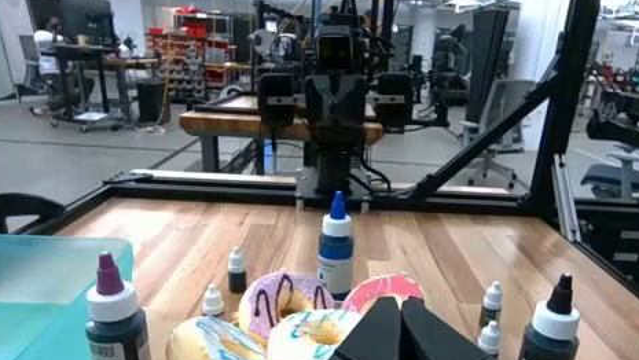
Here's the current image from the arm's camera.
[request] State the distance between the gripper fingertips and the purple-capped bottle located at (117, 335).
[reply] 24.0 cm
